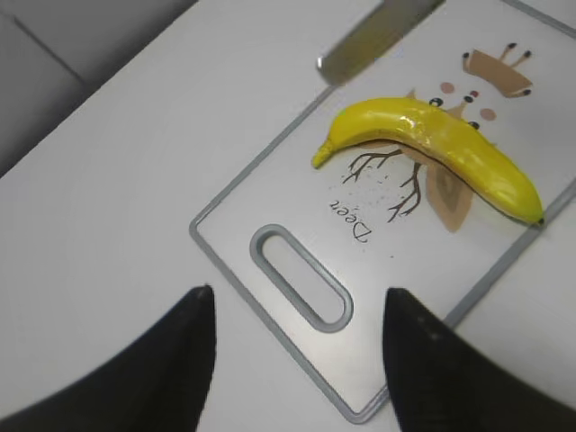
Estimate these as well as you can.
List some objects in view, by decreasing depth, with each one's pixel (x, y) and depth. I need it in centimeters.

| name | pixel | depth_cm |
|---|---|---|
| white cutting board | [346, 227] | 38.0 |
| yellow banana | [449, 140] | 35.1 |

